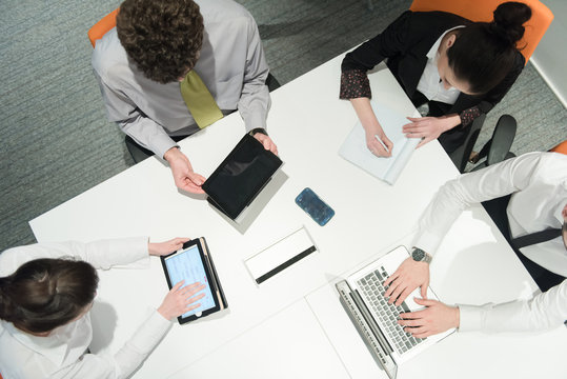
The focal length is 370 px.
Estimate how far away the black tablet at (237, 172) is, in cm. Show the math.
Edge pixels: (265, 148), (215, 208)
Physical span across the line of sight ≈ 26.4 cm
Span in the image = √((265 − 215)² + (208 − 148)²) = 78 px
Distance = focal length × physical span / span in the image = 370 × 26.4 / 78 = 125.2 cm
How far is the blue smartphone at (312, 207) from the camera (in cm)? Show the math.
Edge pixels: (299, 192), (330, 221)
Physical span across the line of sight ≈ 14.9 cm
Span in the image = √((330 − 299)² + (221 − 192)²) = 42 px
Distance = focal length × physical span / span in the image = 370 × 14.9 / 42 = 131.3 cm
